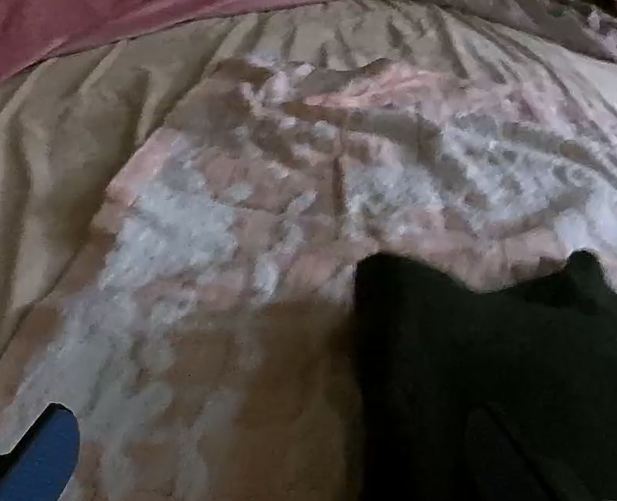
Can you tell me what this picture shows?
A dim view of a rumpled pink, brown and whitish patterned cloth spread over a tan sheet, with a dark piece of fabric at the lower right.

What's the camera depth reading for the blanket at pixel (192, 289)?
9.7 in

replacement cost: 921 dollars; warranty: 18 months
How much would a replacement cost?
921 dollars

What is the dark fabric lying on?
The patterned pink and whitish cloth

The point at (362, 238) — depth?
11.6 in

